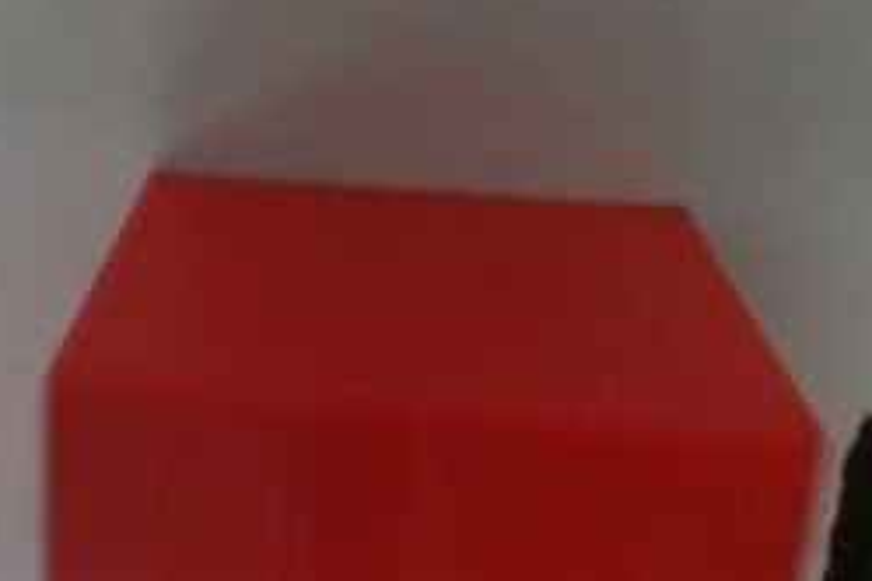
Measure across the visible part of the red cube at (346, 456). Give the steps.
True span ≈ 5.7 cm
Endpoints: (47, 456), (817, 456)
Span in the image = 817 - 47 = 770 px
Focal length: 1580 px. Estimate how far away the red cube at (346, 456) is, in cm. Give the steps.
Depth = focal length * true span / span in the image = 1580 * 5.7 / 770 = 11.7 cm
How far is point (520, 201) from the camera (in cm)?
15.6
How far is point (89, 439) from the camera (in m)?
0.117
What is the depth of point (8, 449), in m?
0.169
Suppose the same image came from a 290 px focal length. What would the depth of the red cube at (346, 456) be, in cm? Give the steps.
Depth = focal length * true span / span in the image = 290 * 5.7 / 770 = 2.1 cm
